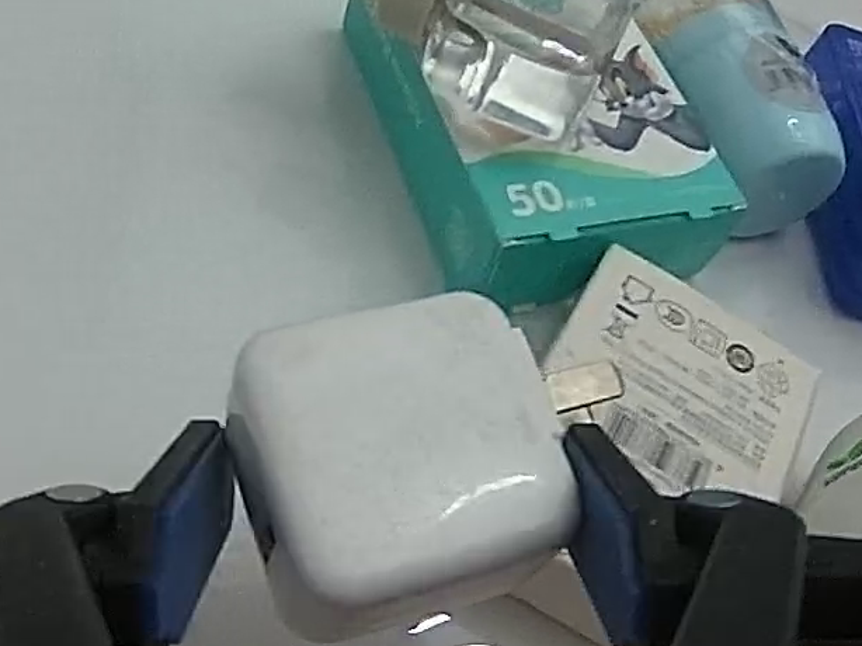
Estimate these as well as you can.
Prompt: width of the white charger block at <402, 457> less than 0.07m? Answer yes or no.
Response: yes

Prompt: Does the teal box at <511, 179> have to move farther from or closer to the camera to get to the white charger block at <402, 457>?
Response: closer

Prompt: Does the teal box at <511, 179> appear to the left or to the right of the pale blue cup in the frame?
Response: left

